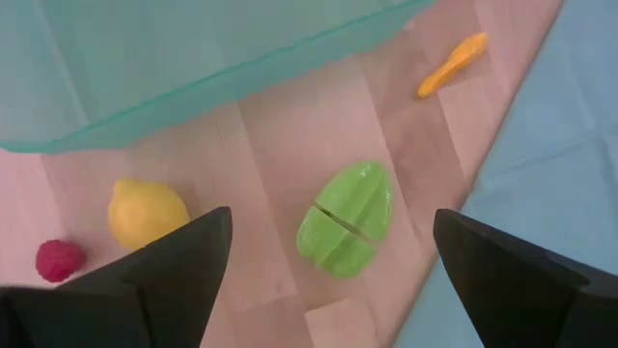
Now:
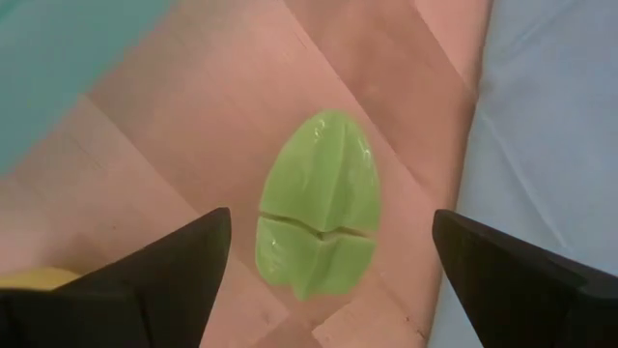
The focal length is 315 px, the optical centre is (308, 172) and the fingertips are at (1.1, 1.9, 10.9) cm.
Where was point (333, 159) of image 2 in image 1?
[368, 189]
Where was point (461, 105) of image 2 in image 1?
[458, 194]
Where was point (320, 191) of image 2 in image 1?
[355, 204]
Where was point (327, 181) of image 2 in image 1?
[360, 200]
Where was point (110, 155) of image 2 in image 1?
[232, 140]
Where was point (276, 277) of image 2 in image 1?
[308, 248]
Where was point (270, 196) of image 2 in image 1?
[323, 197]
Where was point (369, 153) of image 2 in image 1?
[390, 196]
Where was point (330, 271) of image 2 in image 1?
[342, 259]
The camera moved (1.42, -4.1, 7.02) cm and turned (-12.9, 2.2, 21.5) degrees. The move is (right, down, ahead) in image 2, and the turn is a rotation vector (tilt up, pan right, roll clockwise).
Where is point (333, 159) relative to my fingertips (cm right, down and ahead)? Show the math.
Same point in image 1: (368, 189)
Lens distortion: small
Corrected for the turn = (368, 189) rotated by (12.9, -2.2, -21.5) degrees = (346, 98)
Shift in y = 98 - 159 = -61 px
Pixels from centre = 98 - 172 = -74 px
Depth = (focal length * move down - pixels from centre * move ahead) / shift = (315 * (-4.1) - (-74) * 7.02) / (-61) = (-1291.5 - (-519.48)) / (-61) = -772.02 / (-61) = 12.7 cm
Right of the camera = (x - centre x) * depth / focal length = (333 - 308) * 12.7 / 315 = 1.0 cm
Down from the camera = (y - centre y) * depth / focal length = (159 - 172) * 12.7 / 315 = -0.5 cm
Offset = (right, down, depth) - fingertips = (1.0, -0.5, 12.7) - (1.1, 1.9, 10.9) = (-0.1, -2.4, 1.8) cm
Between the fingers? no
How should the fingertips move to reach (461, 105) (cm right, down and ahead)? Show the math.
Same point in image 1: (458, 194)
Lens distortion: small
Corrected for the turn = (458, 194) rotated by (12.9, -2.2, -21.5) degrees = (432, 69)
Shift in y = 69 - 105 = -36 px
Pixels from centre = 69 - 172 = -103 px
Depth = (focal length * move down - pixels from centre * move ahead) / shift = (315 * (-4.1) - (-103) * 7.02) / (-36) = (-1291.5 - (-723.06)) / (-36) = -568.44 / (-36) = 15.8 cm
Right of the camera = (x - centre x) * depth / focal length = (461 - 308) * 15.8 / 315 = 7.7 cm
Down from the camera = (y - centre y) * depth / focal length = (105 - 172) * 15.8 / 315 = -3.4 cm
Offset = (right, down, depth) - fingertips = (7.7, -3.4, 15.8) - (1.1, 1.9, 10.9) = (6.6, -5.3, 4.9) cm
Between the fingers? no
